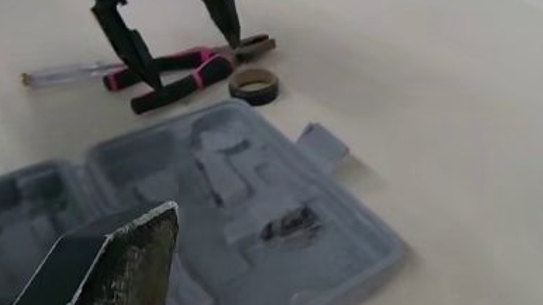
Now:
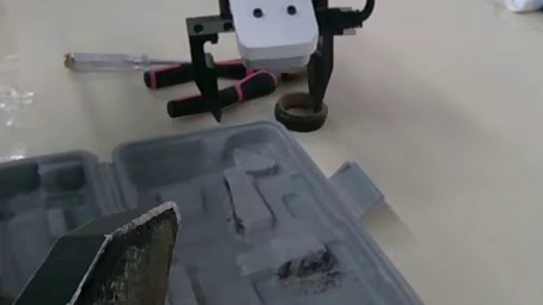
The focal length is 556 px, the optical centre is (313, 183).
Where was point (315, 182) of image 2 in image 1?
[284, 148]
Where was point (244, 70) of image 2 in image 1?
[199, 58]
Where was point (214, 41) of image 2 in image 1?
moved
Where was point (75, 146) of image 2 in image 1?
[47, 156]
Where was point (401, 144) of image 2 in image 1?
[361, 100]
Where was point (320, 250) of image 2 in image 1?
[297, 208]
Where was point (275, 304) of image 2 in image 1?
[263, 264]
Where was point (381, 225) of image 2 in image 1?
[352, 175]
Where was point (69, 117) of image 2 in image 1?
[37, 132]
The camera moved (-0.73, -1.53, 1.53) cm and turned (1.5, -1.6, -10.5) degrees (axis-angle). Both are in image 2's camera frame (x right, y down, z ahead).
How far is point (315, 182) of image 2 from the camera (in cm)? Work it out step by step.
Same point in image 1: (284, 148)
Lens distortion: small
Corrected for the turn = (284, 148) rotated by (-1.5, 1.6, 10.5) degrees = (305, 159)
Disparity in y = 159 − 182 = -23 px
Pixels from centre = 159 − 183 = -24 px
Depth = (focal length × move down − pixels from centre × move ahead) / disparity = (556 × (-1.53) − (-24) × 1.53) / (-23) = (-850.68 − (-36.72)) / (-23) = -813.96 / (-23) = 35.4 cm
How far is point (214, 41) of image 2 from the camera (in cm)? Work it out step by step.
Same point in image 1: it moved, so can't triangulate
Depth ≈ 38.6 cm
